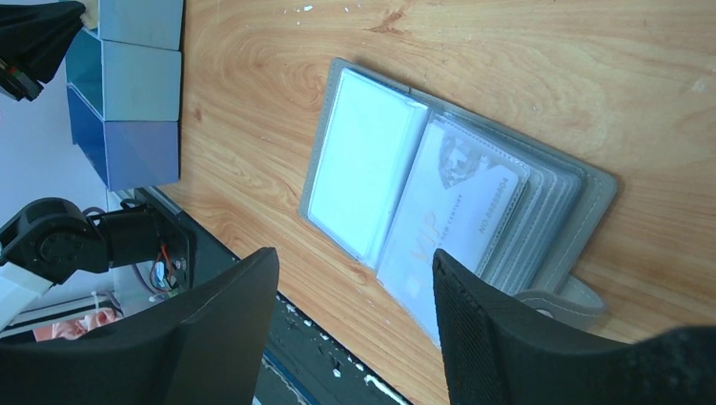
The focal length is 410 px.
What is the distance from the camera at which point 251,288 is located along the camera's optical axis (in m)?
0.115

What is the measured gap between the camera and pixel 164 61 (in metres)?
0.408

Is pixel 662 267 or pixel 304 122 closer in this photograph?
pixel 662 267

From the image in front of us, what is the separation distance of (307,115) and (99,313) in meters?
0.771

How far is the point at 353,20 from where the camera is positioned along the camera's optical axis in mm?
233

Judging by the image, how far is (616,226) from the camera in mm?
146

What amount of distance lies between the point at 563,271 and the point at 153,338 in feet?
0.477

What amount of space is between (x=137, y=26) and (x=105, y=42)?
0.032m

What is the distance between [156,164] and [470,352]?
43.9 cm

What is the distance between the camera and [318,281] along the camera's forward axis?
0.953ft

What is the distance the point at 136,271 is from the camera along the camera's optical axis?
0.612 metres

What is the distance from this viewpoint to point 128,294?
28.54 inches

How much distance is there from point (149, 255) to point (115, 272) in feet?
1.168

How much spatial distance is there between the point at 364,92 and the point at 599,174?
0.116 meters

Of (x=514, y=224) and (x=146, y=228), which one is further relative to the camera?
(x=146, y=228)

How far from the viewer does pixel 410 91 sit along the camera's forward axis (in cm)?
19.7

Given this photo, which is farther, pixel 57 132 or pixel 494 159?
pixel 57 132

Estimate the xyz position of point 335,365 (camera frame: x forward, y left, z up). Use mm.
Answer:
(290, 16, -116)

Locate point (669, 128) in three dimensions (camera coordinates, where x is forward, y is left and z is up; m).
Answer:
(0.130, -0.102, 0.024)

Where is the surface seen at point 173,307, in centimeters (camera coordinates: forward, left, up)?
(9.0, 4.0, -2.3)

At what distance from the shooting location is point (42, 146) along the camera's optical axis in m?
0.661

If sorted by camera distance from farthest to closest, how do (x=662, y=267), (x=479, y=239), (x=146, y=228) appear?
(x=146, y=228) > (x=479, y=239) > (x=662, y=267)

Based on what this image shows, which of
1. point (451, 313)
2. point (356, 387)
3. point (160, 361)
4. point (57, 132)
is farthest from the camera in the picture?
point (57, 132)
